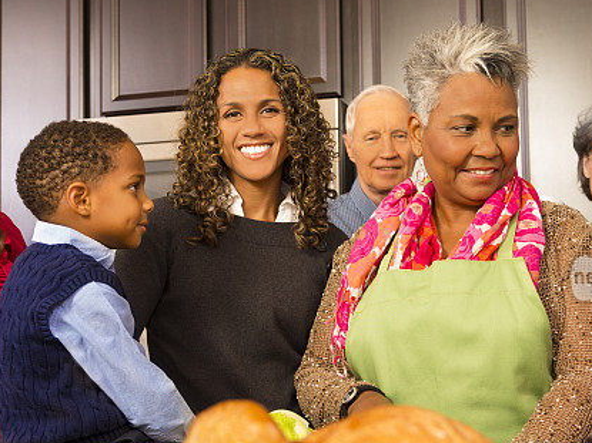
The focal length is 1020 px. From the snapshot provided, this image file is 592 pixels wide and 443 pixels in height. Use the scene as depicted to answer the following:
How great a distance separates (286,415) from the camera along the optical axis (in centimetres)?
150

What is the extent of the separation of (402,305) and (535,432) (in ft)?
1.09

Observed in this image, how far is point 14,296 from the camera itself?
5.72ft

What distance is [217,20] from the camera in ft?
12.2

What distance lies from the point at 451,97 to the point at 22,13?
257 cm

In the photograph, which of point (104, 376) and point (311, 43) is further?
point (311, 43)

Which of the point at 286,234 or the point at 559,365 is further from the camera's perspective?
the point at 286,234

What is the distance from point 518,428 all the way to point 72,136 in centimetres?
103

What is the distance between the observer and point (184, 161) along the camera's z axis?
211 cm

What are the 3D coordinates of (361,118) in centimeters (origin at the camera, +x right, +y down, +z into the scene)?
(20, -31, 306)

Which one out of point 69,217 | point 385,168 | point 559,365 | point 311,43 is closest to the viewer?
point 559,365

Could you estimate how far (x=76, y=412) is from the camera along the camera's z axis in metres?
1.69

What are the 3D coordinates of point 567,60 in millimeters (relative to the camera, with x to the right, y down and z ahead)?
(881, -523, 3334)

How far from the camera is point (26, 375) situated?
168cm

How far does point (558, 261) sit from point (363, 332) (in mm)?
356

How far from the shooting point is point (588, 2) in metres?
3.34

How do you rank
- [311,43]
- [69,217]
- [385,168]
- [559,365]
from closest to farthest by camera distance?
[559,365] → [69,217] → [385,168] → [311,43]

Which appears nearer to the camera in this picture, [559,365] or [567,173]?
[559,365]

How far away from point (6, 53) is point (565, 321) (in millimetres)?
2881

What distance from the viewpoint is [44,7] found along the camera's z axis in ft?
12.8

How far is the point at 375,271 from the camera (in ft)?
6.08

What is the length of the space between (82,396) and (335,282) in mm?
505

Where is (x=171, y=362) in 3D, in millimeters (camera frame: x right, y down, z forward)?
(-244, 278, 2003)
